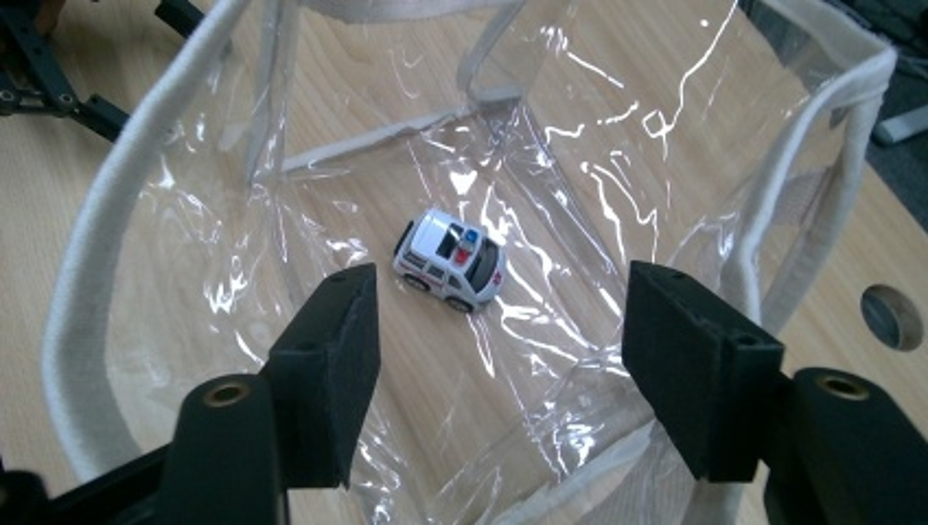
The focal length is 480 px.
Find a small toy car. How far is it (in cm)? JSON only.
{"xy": [449, 261], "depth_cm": 25.1}
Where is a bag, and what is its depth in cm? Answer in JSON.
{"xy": [622, 132], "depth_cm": 35.2}
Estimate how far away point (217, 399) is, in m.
0.066
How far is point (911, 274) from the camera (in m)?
0.354
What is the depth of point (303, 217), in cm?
28.6
